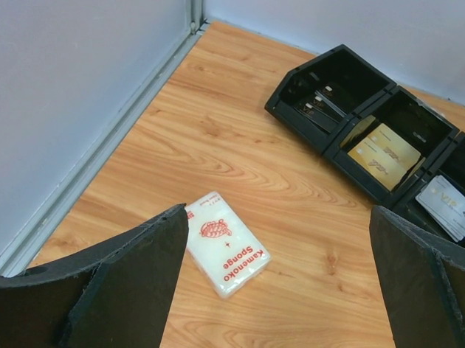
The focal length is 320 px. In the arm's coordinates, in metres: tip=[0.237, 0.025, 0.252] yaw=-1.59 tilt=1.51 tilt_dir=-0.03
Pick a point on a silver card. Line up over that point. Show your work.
Silver card: pixel (447, 208)
Spot straight below the gripper: (234, 319)
Gap right in the image ≈ 0.303 m
Gap up in the image ≈ 0.164 m
Image right, in the arm's axes = (cos(yaw), sin(yaw)) = (cos(-1.59), sin(-1.59)) = (-0.019, -1.000)
Image up, in the arm's axes = (-sin(yaw), cos(yaw)) = (1.000, -0.019)
Move = gap right × image right + gap up × image up = 0.303 × (-0.019, -1.000) + 0.164 × (1.000, -0.019) = (0.158, -0.306) m
Target = tip + move = (0.237, 0.025) + (0.158, -0.306) = (0.395, -0.281) m
Distance to move = √(0.158² + (-0.306)²) = 0.344 m
Lined up to begin with (within 0.02 m)? 0.344 ≥ 0.02, so no
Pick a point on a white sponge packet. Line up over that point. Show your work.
White sponge packet: pixel (225, 245)
Spot straight below the gripper: (234, 319)
Gap right in the image ≈ -0.019 m
Gap up in the image ≈ 0.071 m
Image right, in the arm's axes = (cos(yaw), sin(yaw)) = (cos(-1.59), sin(-1.59)) = (-0.019, -1.000)
Image up, in the arm's axes = (-sin(yaw), cos(yaw)) = (1.000, -0.019)
Move = gap right × image right + gap up × image up = -0.019 × (-0.019, -1.000) + 0.071 × (1.000, -0.019) = (0.071, 0.018) m
Target = tip + move = (0.237, 0.025) + (0.071, 0.018) = (0.308, 0.043) m
Distance to move = √(0.071² + 0.018²) = 0.073 m
Lined up to begin with (within 0.02 m)? 0.073 ≥ 0.02, so no
